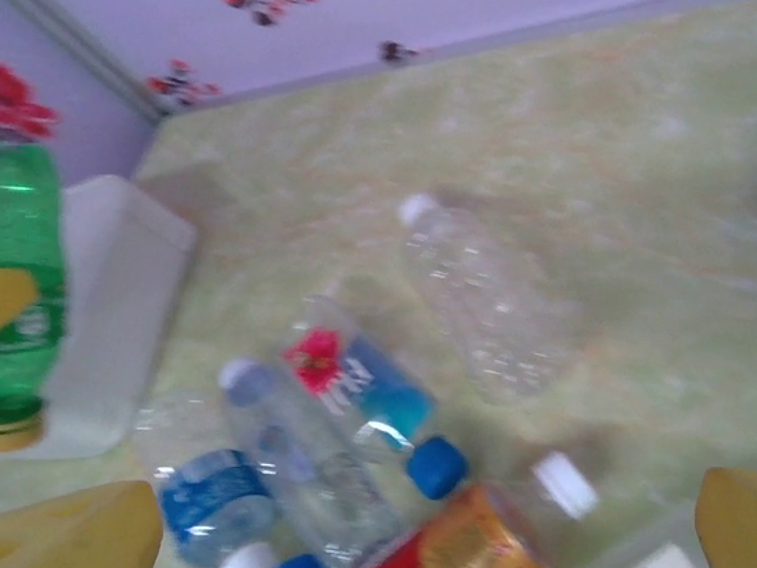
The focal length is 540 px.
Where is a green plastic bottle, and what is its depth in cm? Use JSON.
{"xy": [14, 179], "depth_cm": 25.0}
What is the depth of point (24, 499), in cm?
49.9
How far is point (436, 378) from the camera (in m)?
0.363
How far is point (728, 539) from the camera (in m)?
0.085
